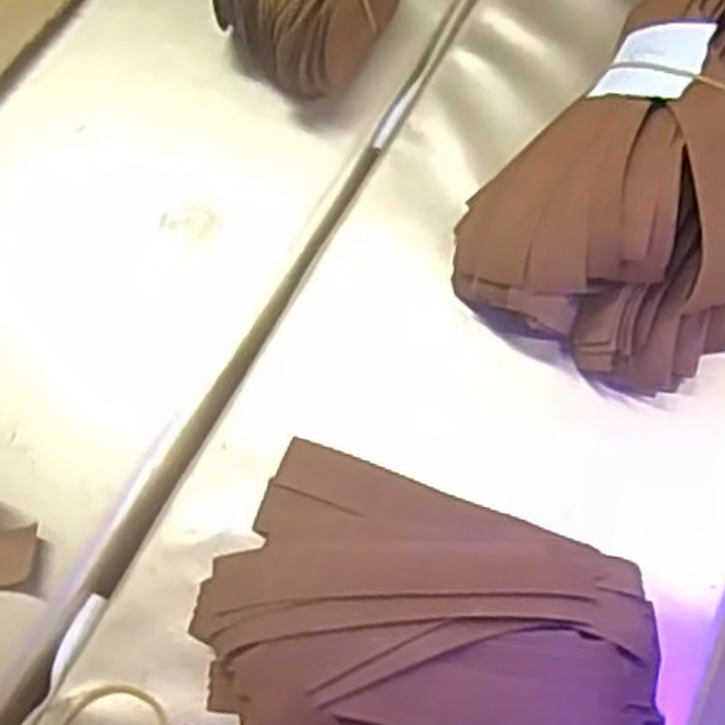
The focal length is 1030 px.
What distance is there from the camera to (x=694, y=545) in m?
0.344

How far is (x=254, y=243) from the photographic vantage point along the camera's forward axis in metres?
0.403

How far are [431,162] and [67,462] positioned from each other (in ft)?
0.576

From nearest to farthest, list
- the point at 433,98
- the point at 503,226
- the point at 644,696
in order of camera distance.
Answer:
the point at 644,696
the point at 503,226
the point at 433,98

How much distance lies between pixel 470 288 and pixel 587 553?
103 millimetres

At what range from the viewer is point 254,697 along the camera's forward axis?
317 mm

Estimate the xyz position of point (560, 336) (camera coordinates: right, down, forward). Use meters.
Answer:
(0.072, -0.009, 0.370)

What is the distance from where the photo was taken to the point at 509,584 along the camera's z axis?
32.2 centimetres

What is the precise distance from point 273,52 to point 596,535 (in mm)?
218

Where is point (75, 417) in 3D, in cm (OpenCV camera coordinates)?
(-10.1, 2.0, 37.4)

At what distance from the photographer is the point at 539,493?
1.161ft

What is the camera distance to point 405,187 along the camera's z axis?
39.9 cm

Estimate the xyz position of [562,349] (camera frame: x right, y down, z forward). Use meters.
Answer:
(0.072, -0.005, 0.370)

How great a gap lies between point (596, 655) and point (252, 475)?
0.129 m

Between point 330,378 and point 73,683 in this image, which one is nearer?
point 73,683

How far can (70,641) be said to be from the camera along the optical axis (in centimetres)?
34.5

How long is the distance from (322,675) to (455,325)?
135 mm

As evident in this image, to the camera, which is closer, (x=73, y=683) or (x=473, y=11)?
(x=73, y=683)

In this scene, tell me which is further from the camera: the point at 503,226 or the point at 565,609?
the point at 503,226

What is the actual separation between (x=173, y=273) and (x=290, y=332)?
0.177 ft

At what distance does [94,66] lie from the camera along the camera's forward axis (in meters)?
0.428

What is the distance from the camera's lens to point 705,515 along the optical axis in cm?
34.8

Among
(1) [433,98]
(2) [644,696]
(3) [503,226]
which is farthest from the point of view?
(1) [433,98]
